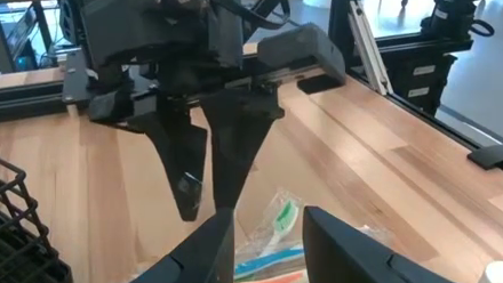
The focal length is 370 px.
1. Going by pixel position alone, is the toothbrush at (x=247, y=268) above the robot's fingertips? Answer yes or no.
No.
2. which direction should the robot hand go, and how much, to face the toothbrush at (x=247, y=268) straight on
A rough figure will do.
Relative to where the gripper currently aims, the toothbrush at (x=247, y=268) lies 4 mm left and 114 mm down.
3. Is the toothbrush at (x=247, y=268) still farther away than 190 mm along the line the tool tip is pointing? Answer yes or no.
no
